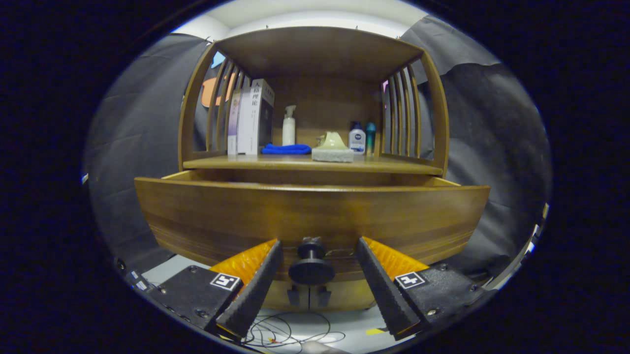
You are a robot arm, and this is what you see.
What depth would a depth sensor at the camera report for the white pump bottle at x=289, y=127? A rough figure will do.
519 millimetres
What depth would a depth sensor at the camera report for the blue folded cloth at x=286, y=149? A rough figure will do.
436 millimetres
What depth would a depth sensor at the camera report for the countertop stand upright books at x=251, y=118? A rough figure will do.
391 millimetres
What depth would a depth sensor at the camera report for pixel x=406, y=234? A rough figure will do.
146 millimetres
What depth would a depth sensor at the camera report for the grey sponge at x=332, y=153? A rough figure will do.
259 millimetres
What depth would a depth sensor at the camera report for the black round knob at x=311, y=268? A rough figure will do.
104 millimetres
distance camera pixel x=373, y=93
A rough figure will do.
532 millimetres
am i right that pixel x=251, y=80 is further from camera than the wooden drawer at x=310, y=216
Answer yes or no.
yes
